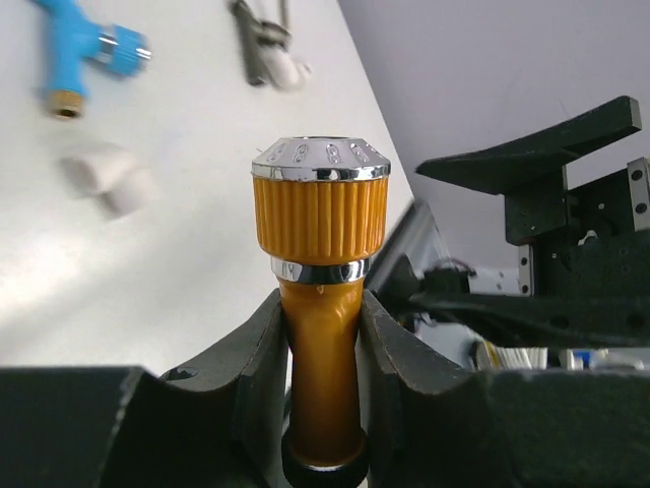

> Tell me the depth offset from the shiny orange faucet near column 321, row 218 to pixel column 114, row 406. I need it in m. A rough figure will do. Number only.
-0.07
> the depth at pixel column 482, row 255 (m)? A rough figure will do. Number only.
0.93
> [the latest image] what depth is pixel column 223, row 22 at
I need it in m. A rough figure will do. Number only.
0.48
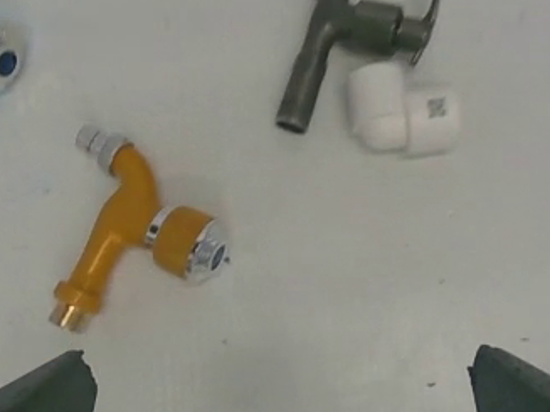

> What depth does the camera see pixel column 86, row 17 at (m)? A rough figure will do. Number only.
0.42
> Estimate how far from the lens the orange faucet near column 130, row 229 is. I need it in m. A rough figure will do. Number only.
0.36
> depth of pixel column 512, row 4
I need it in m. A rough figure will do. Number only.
0.42
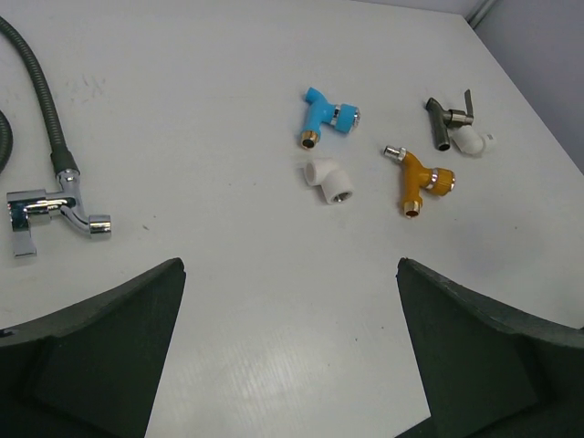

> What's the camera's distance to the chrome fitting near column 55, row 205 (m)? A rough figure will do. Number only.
0.32
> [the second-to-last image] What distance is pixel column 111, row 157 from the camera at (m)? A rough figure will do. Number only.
0.37
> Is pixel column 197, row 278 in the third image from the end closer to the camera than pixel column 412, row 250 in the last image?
Yes.
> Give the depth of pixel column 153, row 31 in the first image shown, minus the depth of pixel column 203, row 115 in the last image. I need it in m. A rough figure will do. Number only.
-0.06
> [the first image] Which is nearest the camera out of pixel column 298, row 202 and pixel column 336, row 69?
pixel column 298, row 202
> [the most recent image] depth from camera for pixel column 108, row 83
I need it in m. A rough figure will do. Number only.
0.43
